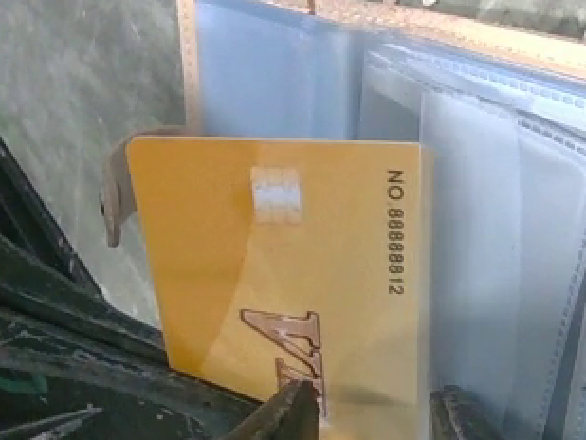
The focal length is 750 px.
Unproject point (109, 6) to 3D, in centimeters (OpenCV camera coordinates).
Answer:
(-5.7, -6.7, 25.7)

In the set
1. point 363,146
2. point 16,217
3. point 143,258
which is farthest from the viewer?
point 16,217

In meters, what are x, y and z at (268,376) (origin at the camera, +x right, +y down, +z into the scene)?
(-0.005, 0.032, 0.151)

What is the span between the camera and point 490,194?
4.85 inches

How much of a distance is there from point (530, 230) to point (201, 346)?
7.0 centimetres

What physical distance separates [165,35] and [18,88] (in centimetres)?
15.4

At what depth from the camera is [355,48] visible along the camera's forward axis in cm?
14.8

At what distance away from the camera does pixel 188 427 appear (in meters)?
0.153

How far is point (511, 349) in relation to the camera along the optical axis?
125mm

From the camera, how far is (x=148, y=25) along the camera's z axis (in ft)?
0.778

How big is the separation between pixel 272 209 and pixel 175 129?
101 millimetres

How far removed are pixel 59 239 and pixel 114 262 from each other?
6.0 cm

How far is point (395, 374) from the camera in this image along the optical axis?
0.139m

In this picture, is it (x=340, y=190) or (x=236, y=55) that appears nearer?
(x=340, y=190)

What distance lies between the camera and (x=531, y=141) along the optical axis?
114 millimetres

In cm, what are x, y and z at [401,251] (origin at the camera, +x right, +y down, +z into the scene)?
(1.9, 0.5, 12.8)

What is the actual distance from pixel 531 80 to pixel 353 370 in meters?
0.063

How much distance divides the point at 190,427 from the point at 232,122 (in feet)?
0.242

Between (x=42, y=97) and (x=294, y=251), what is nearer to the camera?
(x=294, y=251)

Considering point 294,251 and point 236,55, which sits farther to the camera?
point 236,55

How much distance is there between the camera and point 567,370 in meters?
0.116

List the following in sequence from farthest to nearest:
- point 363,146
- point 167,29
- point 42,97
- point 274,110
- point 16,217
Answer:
point 16,217, point 42,97, point 167,29, point 274,110, point 363,146

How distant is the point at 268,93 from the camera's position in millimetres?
173
